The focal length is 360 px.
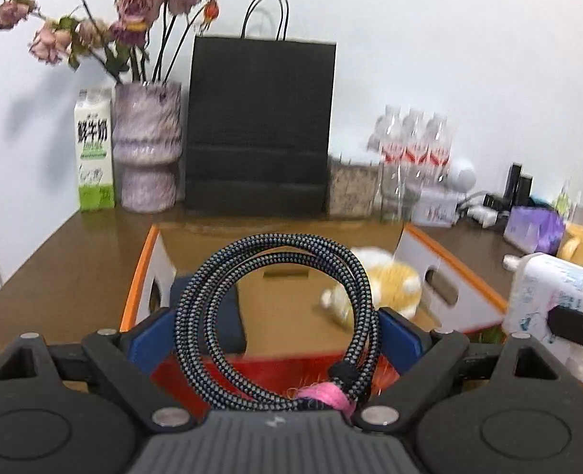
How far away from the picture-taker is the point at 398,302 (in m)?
0.360

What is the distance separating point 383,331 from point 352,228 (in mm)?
333

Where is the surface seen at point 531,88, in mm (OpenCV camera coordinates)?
(663, -397, 753)

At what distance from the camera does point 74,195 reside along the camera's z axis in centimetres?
71.0

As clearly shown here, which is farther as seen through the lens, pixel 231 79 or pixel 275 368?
pixel 231 79

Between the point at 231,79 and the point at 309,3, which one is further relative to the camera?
the point at 309,3

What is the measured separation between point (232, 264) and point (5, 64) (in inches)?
33.67

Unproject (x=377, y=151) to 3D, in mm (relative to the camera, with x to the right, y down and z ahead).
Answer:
(183, -179, 724)

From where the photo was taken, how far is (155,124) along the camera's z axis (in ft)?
1.873

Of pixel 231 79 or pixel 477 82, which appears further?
pixel 477 82

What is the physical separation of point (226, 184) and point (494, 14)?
78.6cm

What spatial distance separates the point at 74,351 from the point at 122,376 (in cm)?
2.5

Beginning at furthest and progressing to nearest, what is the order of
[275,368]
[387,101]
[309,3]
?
[387,101] > [309,3] > [275,368]

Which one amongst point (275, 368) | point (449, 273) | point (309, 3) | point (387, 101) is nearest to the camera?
point (275, 368)

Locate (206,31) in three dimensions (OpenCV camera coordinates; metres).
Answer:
(-0.169, -0.412, 0.618)

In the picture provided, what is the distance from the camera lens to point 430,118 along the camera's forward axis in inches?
29.64

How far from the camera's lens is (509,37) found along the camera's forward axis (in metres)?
0.691

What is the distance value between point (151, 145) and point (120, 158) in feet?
0.224

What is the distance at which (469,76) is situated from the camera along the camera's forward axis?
72.4cm

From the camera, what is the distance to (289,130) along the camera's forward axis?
0.619m

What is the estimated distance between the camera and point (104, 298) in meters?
0.373

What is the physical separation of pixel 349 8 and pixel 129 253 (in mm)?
640

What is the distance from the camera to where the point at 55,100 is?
61.8 cm
